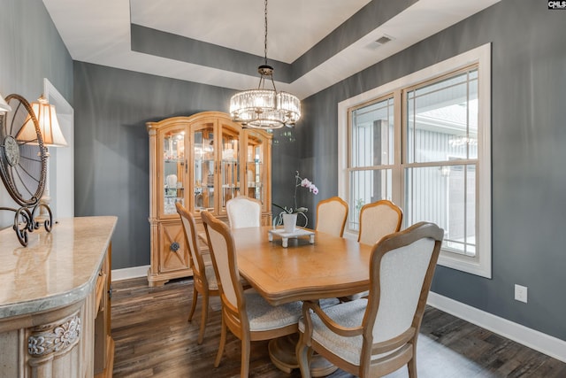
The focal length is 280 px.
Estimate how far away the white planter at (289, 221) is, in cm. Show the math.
Endpoints: (289, 213), (289, 232)
Physical span ≈ 15.2 cm
Span in the image = 232 - 213 = 19 px
Depth = focal length · physical span / span in the image = 280 · 15.2 / 19 = 224.0 cm
